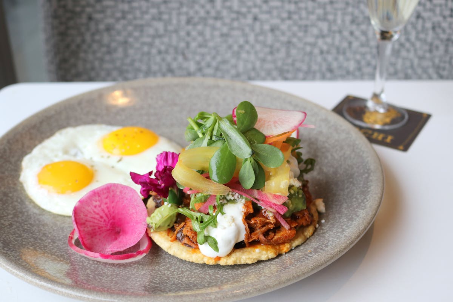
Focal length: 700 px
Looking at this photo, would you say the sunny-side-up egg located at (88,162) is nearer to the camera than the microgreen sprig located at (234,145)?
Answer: nope
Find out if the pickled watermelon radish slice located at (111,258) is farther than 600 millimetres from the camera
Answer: nope
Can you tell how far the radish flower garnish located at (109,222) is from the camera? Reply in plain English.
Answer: Close to 536 millimetres.
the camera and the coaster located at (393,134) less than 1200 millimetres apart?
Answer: yep
